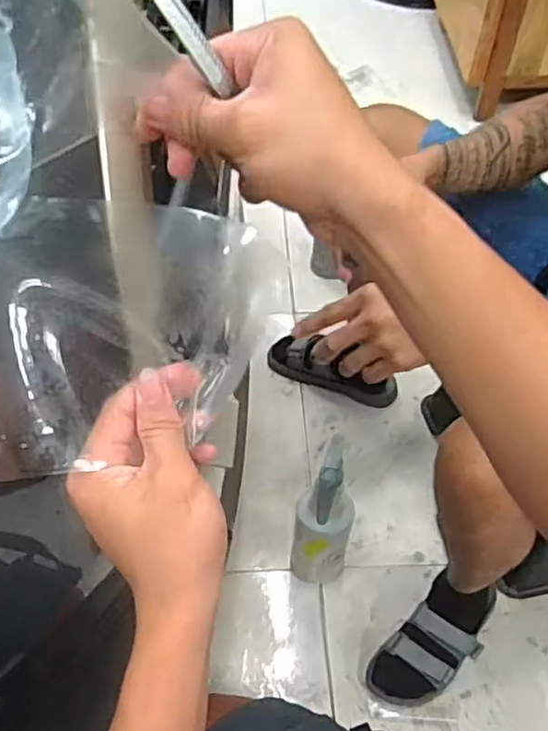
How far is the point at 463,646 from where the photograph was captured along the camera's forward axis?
865 mm

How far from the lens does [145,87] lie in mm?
379

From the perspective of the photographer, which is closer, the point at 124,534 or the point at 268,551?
the point at 124,534

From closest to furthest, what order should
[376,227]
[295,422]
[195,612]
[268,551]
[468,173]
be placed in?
[195,612] → [376,227] → [468,173] → [268,551] → [295,422]

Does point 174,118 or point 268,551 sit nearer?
point 174,118

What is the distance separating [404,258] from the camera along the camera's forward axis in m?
0.349

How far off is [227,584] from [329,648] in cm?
18.0

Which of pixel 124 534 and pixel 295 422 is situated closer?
pixel 124 534

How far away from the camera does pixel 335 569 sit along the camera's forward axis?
995 millimetres

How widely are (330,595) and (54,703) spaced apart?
52.5 centimetres

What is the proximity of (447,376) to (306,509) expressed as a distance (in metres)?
0.576

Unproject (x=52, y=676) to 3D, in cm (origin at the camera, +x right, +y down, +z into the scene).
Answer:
(-20.2, 28.1, 54.5)

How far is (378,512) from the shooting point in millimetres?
1109

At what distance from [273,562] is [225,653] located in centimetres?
17.0

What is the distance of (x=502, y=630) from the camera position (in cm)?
93.3

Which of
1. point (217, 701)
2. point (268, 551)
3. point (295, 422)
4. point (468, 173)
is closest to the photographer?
point (217, 701)

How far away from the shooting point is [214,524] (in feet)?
1.066

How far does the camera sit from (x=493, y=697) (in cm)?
87.0

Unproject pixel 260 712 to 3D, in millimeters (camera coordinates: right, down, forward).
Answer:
(-17, 388, 669)

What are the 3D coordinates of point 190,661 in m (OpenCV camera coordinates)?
(-0.043, 0.150, 0.308)

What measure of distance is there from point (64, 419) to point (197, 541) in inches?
3.51

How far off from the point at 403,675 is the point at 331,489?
12.24 inches

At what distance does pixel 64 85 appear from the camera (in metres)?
0.325
